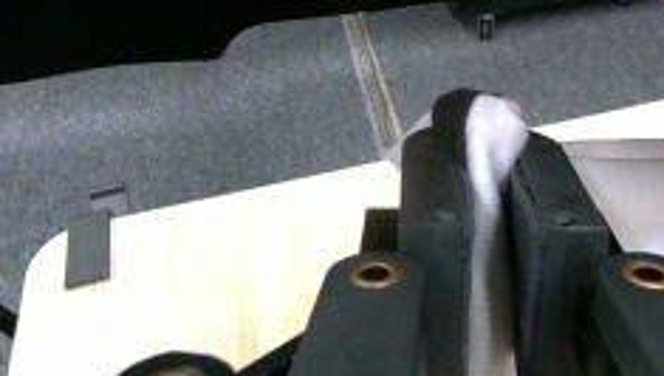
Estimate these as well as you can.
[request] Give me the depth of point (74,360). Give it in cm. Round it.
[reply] Approximately 30 cm.
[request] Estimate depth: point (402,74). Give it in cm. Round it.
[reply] Approximately 136 cm.
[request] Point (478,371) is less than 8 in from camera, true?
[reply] Yes.
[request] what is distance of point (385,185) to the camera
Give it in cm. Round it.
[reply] Approximately 33 cm.
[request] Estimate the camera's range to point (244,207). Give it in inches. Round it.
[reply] Approximately 13 in.
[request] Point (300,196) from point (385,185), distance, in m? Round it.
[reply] Approximately 0.05 m.
